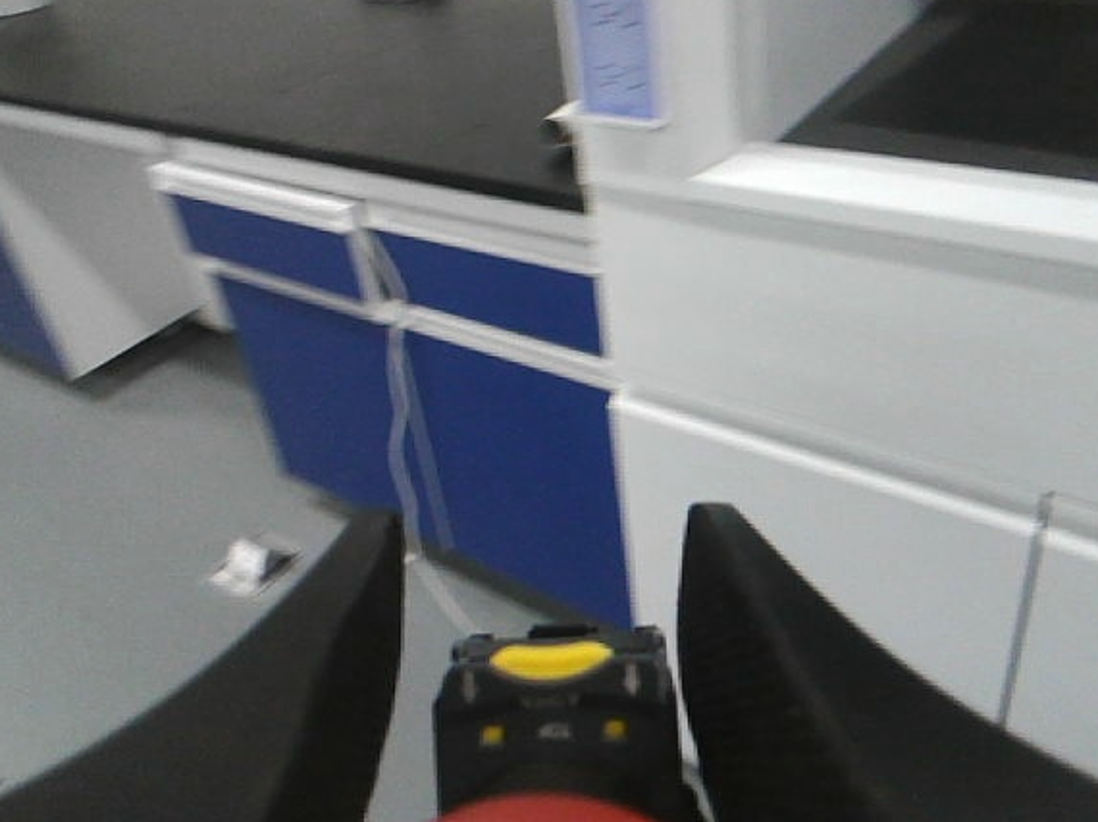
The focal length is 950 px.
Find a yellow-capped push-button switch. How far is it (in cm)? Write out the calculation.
Location: (571, 659)
Opposite edges: (492, 665), (609, 658)
Size in pixels = sqrt((609 - 492)**2 + (665 - 658)**2) = 117 px
True size ~ 1.7 cm
Depth = focal length * true size / size in pixels = 950 * 1.7 / 117 = 13.8 cm
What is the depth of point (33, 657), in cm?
155.8
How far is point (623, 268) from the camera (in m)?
0.817
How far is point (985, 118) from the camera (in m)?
0.762
